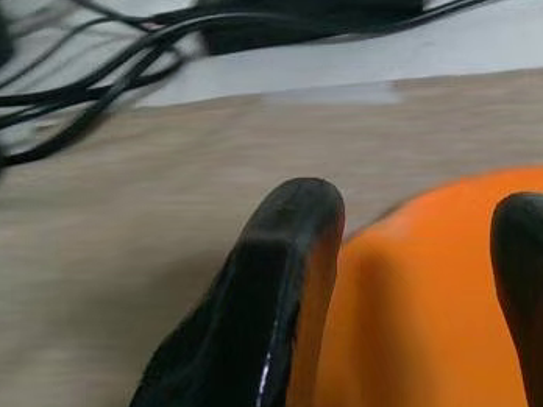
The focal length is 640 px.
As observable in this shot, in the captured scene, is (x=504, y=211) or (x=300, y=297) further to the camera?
(x=504, y=211)

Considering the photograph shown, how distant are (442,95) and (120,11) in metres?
0.242

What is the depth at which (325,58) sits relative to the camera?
34.4 cm

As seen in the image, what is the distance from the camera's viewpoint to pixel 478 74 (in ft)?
0.961

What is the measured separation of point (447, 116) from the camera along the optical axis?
0.900 feet

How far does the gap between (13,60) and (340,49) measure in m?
0.231

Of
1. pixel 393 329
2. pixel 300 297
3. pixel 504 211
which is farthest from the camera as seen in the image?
pixel 393 329

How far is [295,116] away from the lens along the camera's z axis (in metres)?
0.306

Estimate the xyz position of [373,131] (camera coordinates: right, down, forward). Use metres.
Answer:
(0.046, -0.032, 0.279)

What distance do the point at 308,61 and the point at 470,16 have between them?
0.316 ft

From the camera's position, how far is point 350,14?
354mm

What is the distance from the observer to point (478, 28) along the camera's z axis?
0.327m

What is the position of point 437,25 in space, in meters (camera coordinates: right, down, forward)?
(0.093, -0.100, 0.340)

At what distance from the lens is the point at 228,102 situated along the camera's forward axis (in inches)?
13.13

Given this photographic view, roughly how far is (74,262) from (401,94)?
0.163 meters

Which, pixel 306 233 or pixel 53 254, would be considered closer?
pixel 306 233

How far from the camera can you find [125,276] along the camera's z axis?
9.85 inches

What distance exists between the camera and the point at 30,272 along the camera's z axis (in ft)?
0.882

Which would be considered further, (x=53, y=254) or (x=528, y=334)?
(x=53, y=254)

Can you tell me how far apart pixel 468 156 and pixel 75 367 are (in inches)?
6.42

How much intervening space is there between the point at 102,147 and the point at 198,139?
0.052 metres

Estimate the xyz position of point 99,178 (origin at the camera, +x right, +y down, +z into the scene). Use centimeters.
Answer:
(-8.0, -1.2, 30.8)

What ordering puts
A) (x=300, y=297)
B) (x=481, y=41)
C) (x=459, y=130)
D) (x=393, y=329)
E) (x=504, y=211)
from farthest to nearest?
1. (x=481, y=41)
2. (x=459, y=130)
3. (x=393, y=329)
4. (x=504, y=211)
5. (x=300, y=297)
